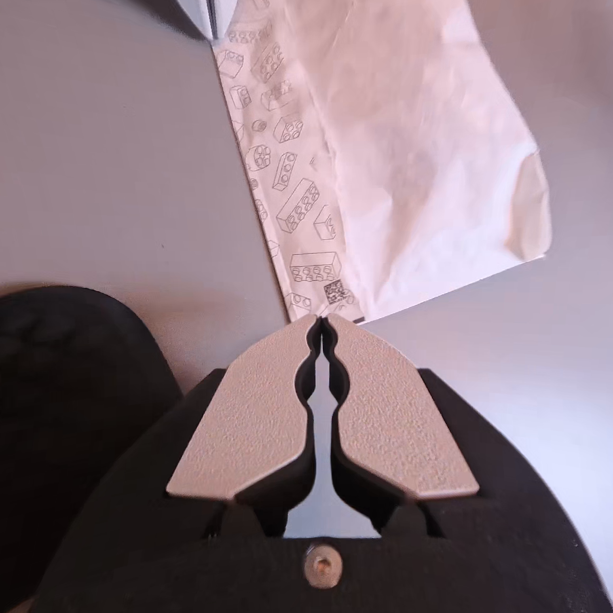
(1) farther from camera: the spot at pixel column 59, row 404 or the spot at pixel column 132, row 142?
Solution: The spot at pixel column 132, row 142.
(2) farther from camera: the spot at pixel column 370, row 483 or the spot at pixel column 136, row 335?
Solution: The spot at pixel column 136, row 335.
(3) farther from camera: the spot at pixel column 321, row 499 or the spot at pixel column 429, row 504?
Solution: The spot at pixel column 321, row 499.
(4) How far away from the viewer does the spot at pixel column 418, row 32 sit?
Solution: 18.8 cm.
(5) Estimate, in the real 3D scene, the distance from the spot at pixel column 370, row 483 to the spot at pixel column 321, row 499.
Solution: 11.8 cm.
